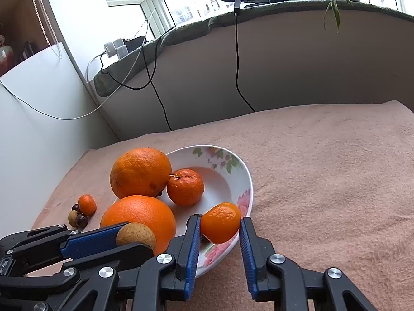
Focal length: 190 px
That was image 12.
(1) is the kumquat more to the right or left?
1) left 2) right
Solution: 1) left
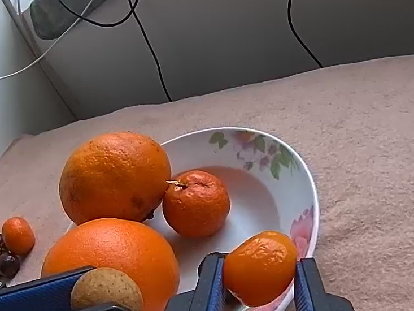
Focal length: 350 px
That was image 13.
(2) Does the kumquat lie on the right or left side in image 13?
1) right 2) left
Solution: 2) left
